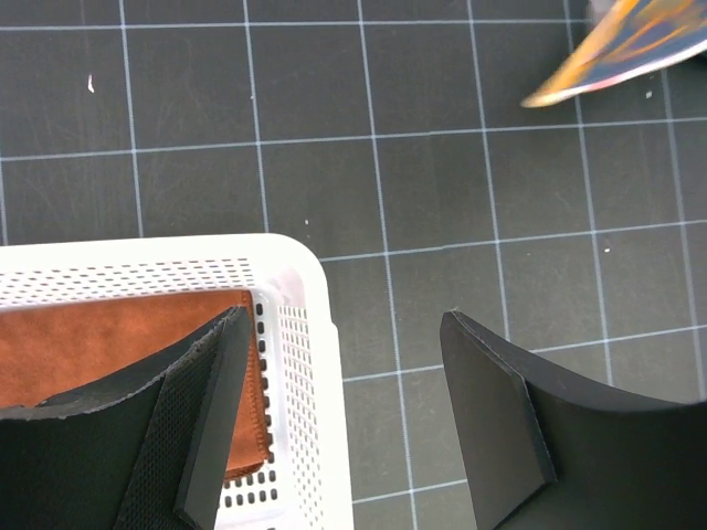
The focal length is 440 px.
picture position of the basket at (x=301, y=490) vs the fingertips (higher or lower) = lower
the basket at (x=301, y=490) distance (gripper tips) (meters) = 0.254
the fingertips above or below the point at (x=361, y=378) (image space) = above
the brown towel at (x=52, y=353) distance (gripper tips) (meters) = 0.291
